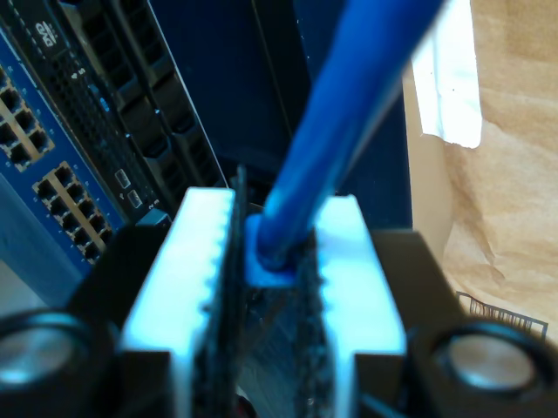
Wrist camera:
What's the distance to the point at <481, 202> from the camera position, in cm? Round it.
Roughly 41 cm from the viewpoint.
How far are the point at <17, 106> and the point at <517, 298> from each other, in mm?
It comes to 389 mm.
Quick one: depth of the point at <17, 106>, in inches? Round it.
Approximately 12 in.
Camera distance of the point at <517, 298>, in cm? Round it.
44 cm or so.
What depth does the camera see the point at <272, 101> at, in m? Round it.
0.51 m, roughly.
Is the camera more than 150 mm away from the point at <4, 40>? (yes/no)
yes
